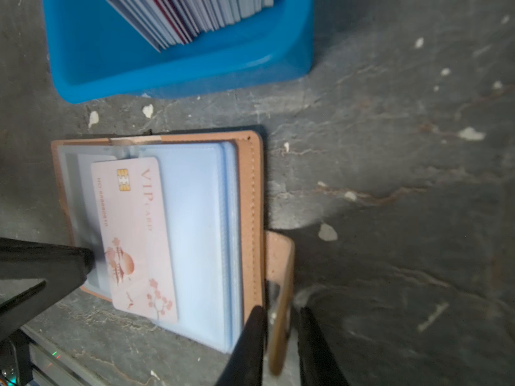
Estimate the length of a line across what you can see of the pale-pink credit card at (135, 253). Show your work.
Physical span ≈ 8.5 cm
Edges: (124, 159), (143, 316)
Span in pixels = √((143 − 124)² + (316 − 159)²) = 158 px
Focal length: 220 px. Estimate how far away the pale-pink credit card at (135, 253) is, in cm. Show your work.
Depth = focal length × physical span ÷ span in pixels = 220 × 8.5 ÷ 158 = 11.8 cm
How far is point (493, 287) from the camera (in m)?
0.071
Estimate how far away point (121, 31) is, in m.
0.090
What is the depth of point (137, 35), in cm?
9.5
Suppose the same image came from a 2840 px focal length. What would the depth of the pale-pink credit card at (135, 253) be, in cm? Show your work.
Depth = focal length × physical span ÷ span in pixels = 2840 × 8.5 ÷ 158 = 152.8 cm
